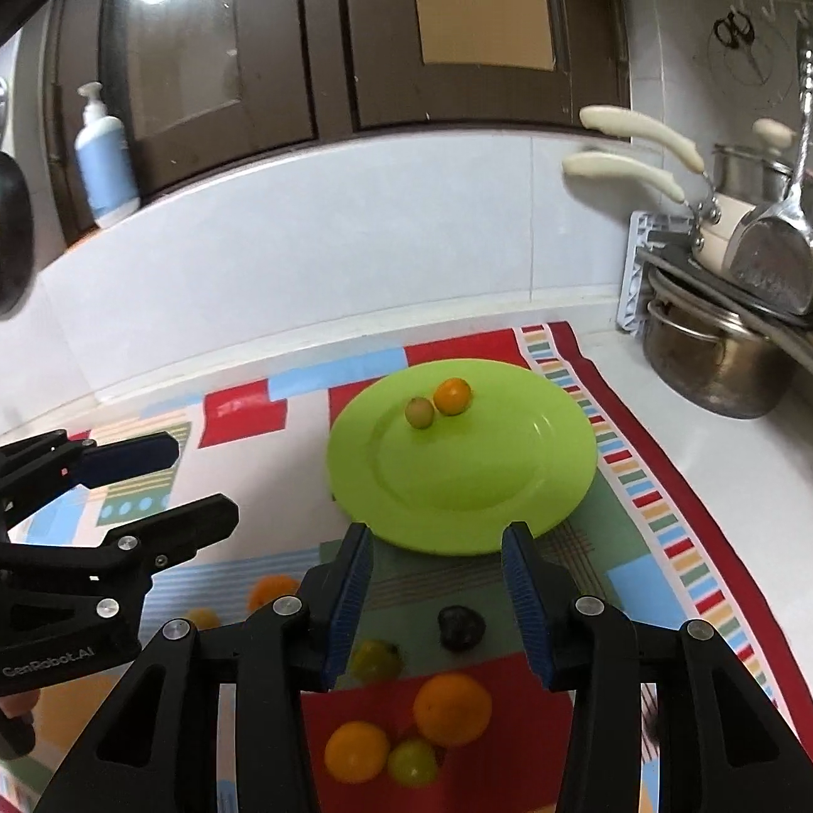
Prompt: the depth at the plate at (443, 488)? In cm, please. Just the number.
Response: 28.9

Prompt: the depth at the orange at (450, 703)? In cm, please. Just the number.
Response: 14.9

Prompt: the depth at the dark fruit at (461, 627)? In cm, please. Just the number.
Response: 19.1

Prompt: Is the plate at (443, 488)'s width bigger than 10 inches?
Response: No.

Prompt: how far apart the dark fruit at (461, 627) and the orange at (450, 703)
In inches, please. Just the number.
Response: 1.9

